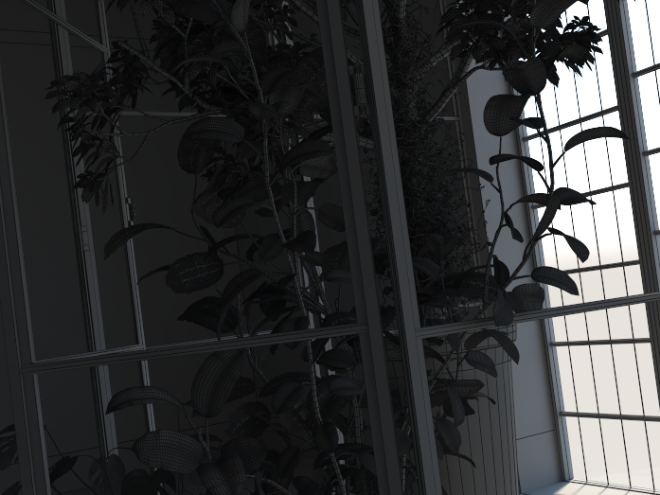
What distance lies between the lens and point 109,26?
25.1 feet

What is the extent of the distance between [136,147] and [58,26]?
147 inches

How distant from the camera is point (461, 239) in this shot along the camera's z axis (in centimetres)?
286

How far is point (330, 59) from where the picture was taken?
70.1 inches

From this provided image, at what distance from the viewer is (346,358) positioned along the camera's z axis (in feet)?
6.47

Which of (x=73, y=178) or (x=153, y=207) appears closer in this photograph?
(x=73, y=178)

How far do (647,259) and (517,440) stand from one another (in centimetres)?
131

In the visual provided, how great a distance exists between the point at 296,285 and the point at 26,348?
613mm

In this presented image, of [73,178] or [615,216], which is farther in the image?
[615,216]

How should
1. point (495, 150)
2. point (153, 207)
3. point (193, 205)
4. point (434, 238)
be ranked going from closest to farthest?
point (434, 238) → point (193, 205) → point (495, 150) → point (153, 207)

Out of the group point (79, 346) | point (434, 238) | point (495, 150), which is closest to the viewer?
point (434, 238)

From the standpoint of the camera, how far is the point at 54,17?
2771 mm

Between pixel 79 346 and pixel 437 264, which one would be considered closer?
pixel 437 264

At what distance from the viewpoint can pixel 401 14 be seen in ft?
9.41

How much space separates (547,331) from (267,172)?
11.7ft

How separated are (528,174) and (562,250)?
1.74ft

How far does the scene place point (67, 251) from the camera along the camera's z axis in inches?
284

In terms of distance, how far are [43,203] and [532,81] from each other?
6.03 m

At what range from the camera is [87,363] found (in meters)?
1.83

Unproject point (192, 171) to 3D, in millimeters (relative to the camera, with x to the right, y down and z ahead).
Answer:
(-456, -251, 2832)

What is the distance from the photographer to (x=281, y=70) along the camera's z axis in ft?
6.18

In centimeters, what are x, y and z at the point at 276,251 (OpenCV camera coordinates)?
(-13, 1, 212)

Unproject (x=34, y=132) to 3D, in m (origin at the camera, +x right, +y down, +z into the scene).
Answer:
(-2.47, -0.96, 7.20)
